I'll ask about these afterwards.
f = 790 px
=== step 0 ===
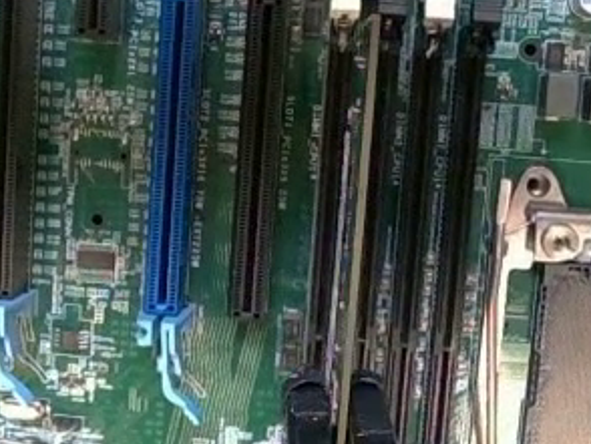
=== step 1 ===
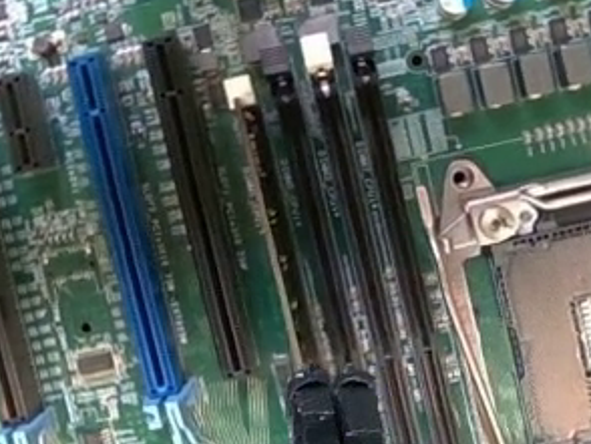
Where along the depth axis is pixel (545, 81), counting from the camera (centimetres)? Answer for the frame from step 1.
~19.8 cm
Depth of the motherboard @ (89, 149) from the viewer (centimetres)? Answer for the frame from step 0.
~19.6 cm
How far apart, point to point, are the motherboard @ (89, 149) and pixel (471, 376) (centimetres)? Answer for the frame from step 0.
~11.0 cm
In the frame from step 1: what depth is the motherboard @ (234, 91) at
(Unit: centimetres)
~18.7 cm
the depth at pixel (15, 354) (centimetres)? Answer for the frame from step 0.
~19.9 cm
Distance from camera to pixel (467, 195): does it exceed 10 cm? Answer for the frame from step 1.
Yes
